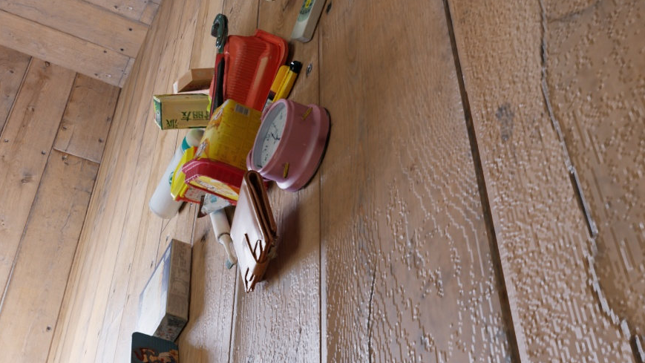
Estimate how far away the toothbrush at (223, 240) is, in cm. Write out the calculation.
Opposite edges: (216, 210), (232, 267)
Physical span across the line of sight ≈ 9.3 cm
Span in the image = √((232 - 216)² + (267 - 210)²) = 59 px
Focal length ≈ 680 px
Distance = focal length · physical span / span in the image = 680 · 9.3 / 59 = 107.2 cm
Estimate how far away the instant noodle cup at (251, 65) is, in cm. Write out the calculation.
Opposite edges: (262, 30), (234, 101)
Physical span across the line of sight ≈ 12.9 cm
Span in the image = √((262 - 234)² + (101 - 30)²) = 76 px
Distance = focal length · physical span / span in the image = 680 · 12.9 / 76 = 115.4 cm
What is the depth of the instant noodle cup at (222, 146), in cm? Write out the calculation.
Opposite edges: (243, 105), (207, 193)
Physical span across the line of sight ≈ 14.1 cm
Span in the image = √((243 - 207)² + (193 - 105)²) = 95 px
Distance = focal length · physical span / span in the image = 680 · 14.1 / 95 = 100.9 cm
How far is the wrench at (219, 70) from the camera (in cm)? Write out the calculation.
Opposite edges: (219, 13), (218, 107)
Physical span across the line of sight ≈ 15.6 cm
Span in the image = √((219 - 218)² + (107 - 13)²) = 94 px
Distance = focal length · physical span / span in the image = 680 · 15.6 / 94 = 112.9 cm
